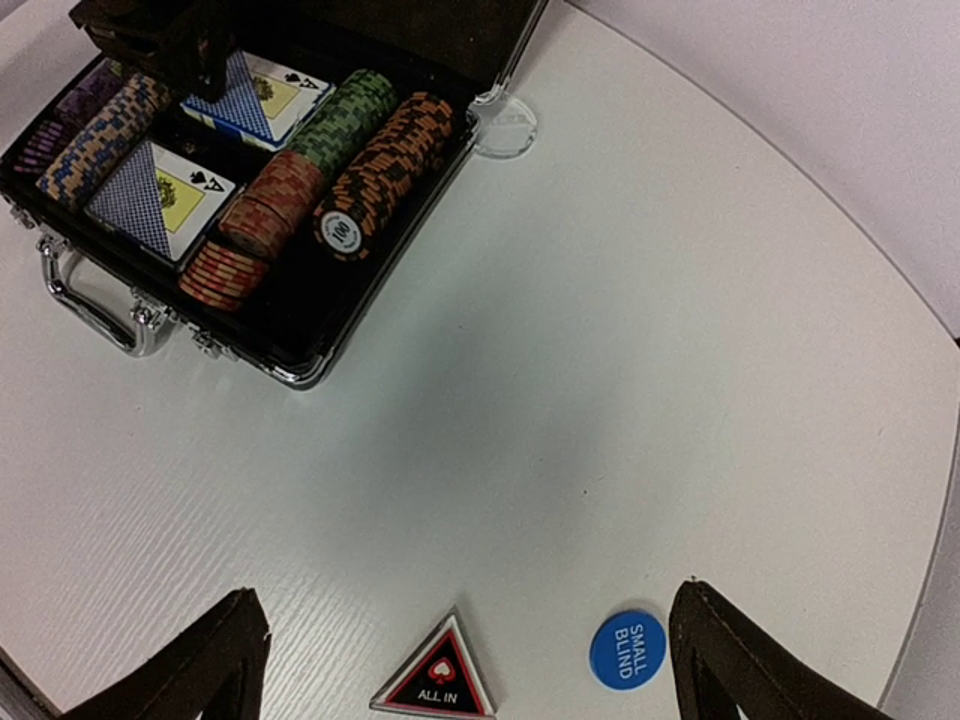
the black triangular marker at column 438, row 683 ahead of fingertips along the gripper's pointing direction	7.8 centimetres
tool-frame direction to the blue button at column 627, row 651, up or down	down
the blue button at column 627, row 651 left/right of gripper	right
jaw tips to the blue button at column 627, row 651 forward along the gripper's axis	9.8 centimetres
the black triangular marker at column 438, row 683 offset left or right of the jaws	left by 1.5 centimetres
